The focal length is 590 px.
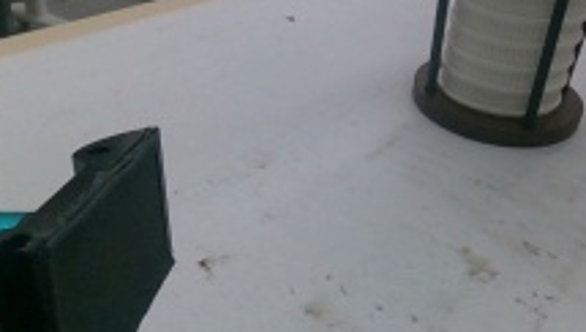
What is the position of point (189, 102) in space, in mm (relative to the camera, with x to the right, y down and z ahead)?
(-62, -39, 363)

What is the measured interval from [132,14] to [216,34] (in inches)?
3.22

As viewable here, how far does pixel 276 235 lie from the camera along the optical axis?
0.27 m

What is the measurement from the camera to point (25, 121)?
0.34m

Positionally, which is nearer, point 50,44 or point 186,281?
point 186,281

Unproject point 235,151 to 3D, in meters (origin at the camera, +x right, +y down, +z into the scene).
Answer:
(-0.030, -0.008, 0.319)

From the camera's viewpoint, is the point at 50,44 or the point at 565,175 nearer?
the point at 565,175

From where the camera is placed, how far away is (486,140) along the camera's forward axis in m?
0.33

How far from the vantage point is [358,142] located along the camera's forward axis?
33.1 cm

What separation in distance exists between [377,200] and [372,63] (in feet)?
0.53

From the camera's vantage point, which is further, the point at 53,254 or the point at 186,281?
the point at 186,281

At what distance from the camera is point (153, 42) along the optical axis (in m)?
0.43

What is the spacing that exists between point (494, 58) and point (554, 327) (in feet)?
0.52

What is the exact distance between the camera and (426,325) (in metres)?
0.22

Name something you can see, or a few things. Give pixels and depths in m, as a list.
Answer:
- holder (505,20): 0.308 m

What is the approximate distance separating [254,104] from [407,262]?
154 mm

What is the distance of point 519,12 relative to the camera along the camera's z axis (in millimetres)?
303

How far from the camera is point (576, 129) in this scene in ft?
1.14
